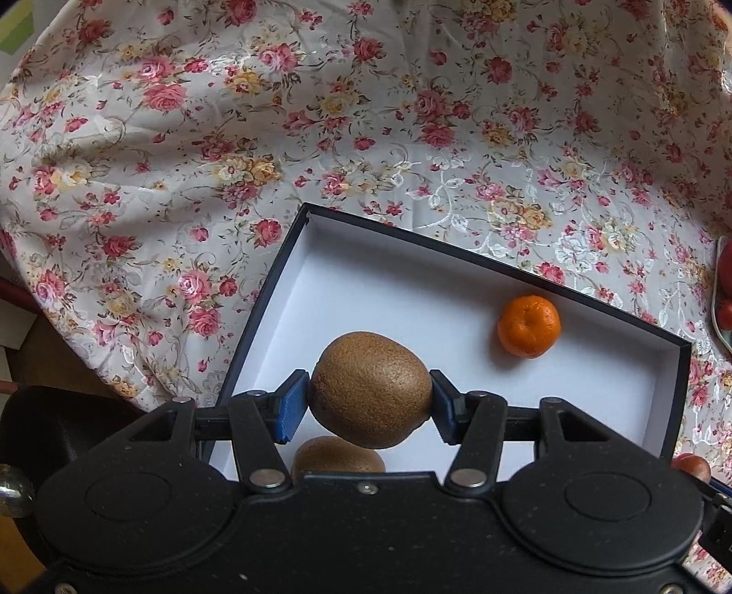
Input: Were the two exactly the same model, which would appear tinier in this gripper's view, the brown kiwi at (369,392) or the mandarin at (530,326)? Answer in JSON.
Output: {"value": "the mandarin"}
Input: Were both items moved onto the same ray from the camera without changing their distances, which would be the occluder, the mandarin at (530,326) or the brown kiwi at (369,392)? Answer in JSON.
Output: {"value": "the brown kiwi"}
Input: If the mandarin at (530,326) were turned to face toward the brown kiwi at (369,392), which way would it face in the image, right or left? Answer in JSON.
Output: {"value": "left"}
Input: To put a marker next to the mandarin at (530,326) on the side farthest from the brown kiwi at (369,392), should it go on the left or right of the mandarin at (530,326) in the photo? Answer in JSON.
Output: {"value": "right"}
